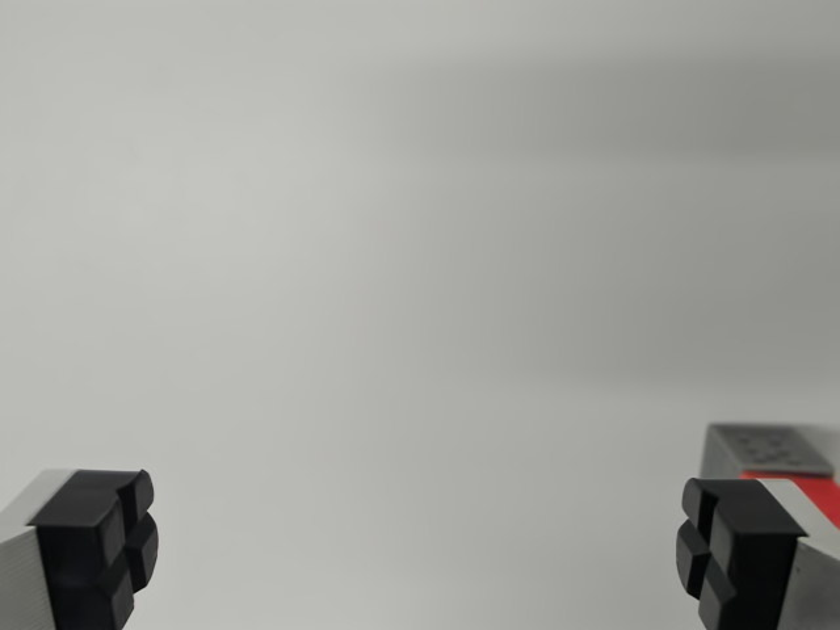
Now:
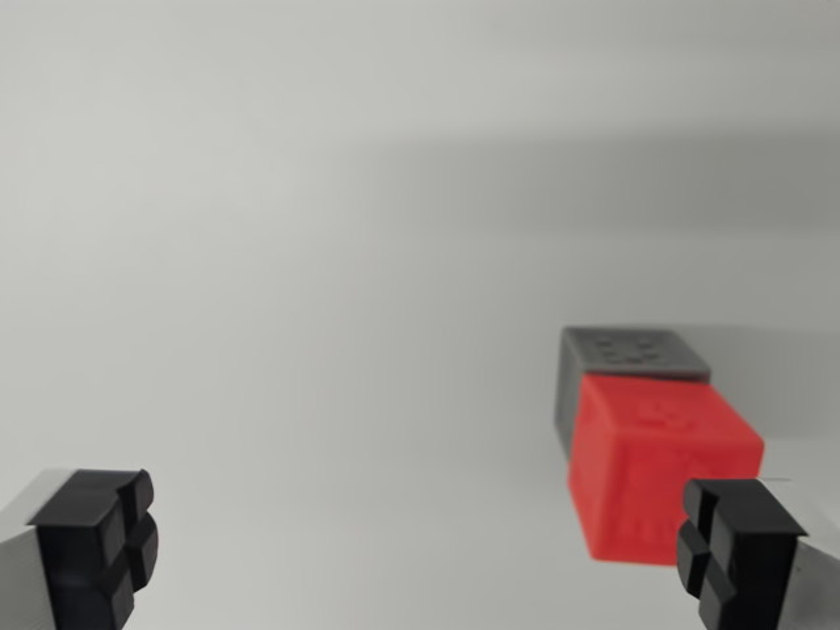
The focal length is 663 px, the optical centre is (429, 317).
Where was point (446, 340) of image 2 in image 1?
[614, 431]
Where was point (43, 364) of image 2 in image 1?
[300, 442]
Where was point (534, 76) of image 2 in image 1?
[699, 242]
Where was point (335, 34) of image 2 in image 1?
[550, 211]
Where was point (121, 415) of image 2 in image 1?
[355, 481]
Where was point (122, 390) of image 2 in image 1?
[358, 463]
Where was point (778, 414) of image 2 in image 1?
out of view
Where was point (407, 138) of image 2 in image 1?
[597, 284]
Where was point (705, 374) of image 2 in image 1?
[829, 474]
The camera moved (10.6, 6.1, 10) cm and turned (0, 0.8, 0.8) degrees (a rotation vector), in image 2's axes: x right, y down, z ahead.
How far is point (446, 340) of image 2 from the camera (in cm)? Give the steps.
In image 1: (614, 431)
Lens distortion: small
Corrected for the turn = (614, 431) rotated by (0, -0.8, -0.8) degrees = (606, 428)
Shift in x = 606 - 446 = 160 px
Pixels from centre = 606 - 429 = 177 px
Depth = (focal length × move right - pixels from centre × move ahead) / shift = (663 × 10.6 - 177 × 10) / 160 = (7027.8 - 1770) / 160 = 5257.8 / 160 = 32.9 cm
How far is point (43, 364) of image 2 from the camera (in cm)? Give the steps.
In image 1: (300, 442)
Lens distortion: small
Corrected for the turn = (300, 442) rotated by (0, -0.8, -0.8) degrees = (292, 444)
Shift in x = 292 - 43 = 249 px
Pixels from centre = 292 - 429 = -137 px
Depth = (focal length × move right - pixels from centre × move ahead) / shift = (663 × 10.6 - (-137) × 10) / 249 = (7027.8 - (-1370)) / 249 = 8397.8 / 249 = 33.7 cm
